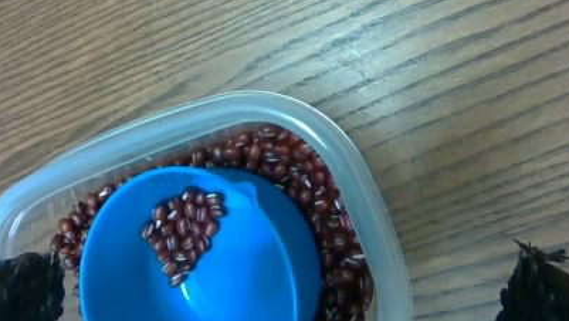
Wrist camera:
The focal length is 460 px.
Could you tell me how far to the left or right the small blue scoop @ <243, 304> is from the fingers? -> 2.0 centimeters to the left
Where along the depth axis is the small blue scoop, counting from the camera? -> 19.6 centimeters
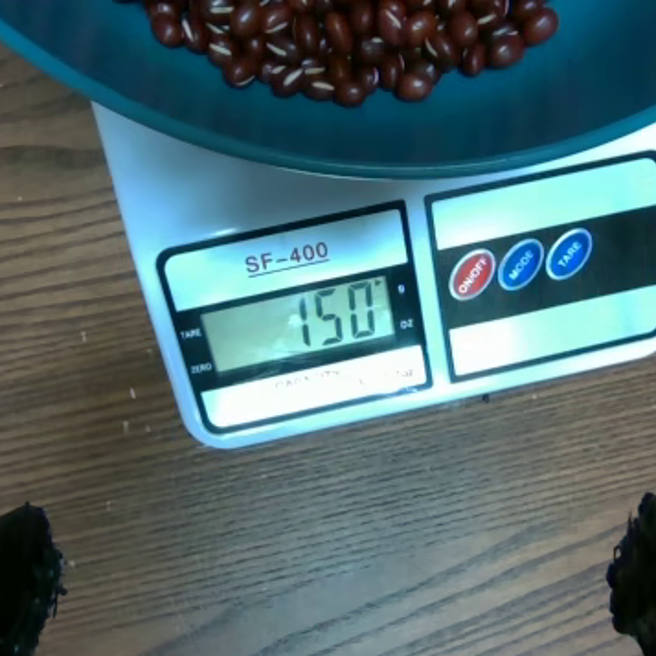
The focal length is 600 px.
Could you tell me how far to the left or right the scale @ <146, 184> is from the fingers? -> 5.3 centimeters to the left
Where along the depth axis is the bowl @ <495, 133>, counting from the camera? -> 9.8 centimeters
